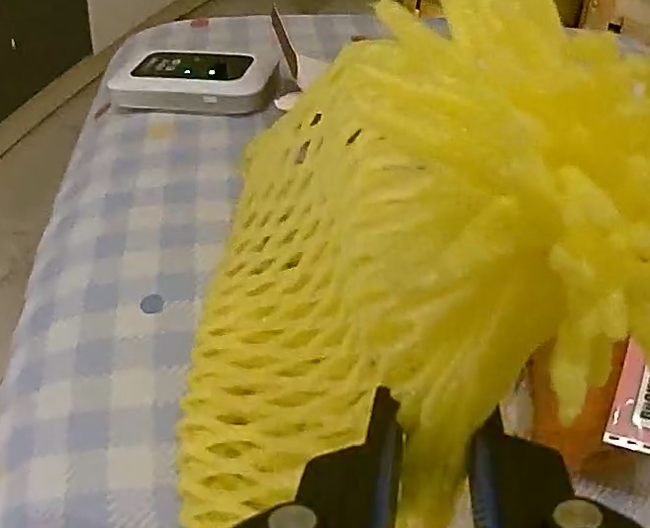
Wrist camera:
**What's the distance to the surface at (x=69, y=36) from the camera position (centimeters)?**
Estimated at 115.1 centimeters.

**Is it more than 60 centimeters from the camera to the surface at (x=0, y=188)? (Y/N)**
Y

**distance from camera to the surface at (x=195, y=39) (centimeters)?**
The camera is 42.0 centimeters from the surface at (x=195, y=39).

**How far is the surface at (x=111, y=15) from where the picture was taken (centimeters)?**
I'd say 126.7 centimeters.

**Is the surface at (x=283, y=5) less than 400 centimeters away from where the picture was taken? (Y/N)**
Y

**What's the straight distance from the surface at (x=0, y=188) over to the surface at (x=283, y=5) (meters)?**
It comes to 1.027 meters.

